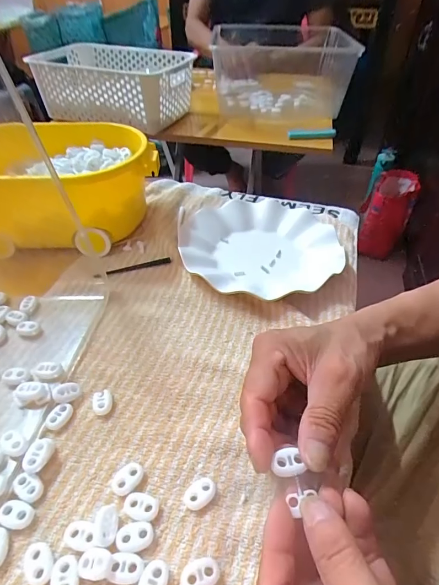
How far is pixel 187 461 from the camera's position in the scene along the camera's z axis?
0.268 meters

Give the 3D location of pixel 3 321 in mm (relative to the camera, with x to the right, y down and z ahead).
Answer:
(-207, 28, 356)

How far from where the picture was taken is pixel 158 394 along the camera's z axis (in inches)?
12.13

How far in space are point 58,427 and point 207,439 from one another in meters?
0.114

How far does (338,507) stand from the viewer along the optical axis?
20.1cm

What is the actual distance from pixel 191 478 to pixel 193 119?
75.0cm

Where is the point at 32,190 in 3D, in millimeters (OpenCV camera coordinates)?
(-185, -101, 369)

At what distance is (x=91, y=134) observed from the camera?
1.581ft

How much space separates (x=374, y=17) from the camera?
5.600ft

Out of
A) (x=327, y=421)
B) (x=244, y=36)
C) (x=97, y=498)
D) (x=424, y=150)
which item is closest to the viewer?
(x=327, y=421)

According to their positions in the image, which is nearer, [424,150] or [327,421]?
[327,421]

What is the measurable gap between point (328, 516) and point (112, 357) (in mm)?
217

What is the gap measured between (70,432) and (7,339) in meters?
0.122

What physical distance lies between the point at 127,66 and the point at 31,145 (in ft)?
1.608

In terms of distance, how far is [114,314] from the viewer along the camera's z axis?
37.3 cm

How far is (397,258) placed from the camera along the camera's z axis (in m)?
1.303

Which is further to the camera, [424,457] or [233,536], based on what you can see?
[424,457]

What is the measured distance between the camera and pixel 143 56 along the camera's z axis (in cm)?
80.7

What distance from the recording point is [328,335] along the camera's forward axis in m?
0.256

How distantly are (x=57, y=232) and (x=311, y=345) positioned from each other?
30.8cm

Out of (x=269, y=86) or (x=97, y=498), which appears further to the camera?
(x=269, y=86)

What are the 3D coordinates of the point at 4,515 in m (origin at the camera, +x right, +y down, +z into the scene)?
(-0.136, 0.142, 0.236)

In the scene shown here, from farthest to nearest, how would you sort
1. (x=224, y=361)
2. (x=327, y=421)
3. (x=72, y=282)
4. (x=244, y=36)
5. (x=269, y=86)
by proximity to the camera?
(x=269, y=86) → (x=244, y=36) → (x=72, y=282) → (x=224, y=361) → (x=327, y=421)
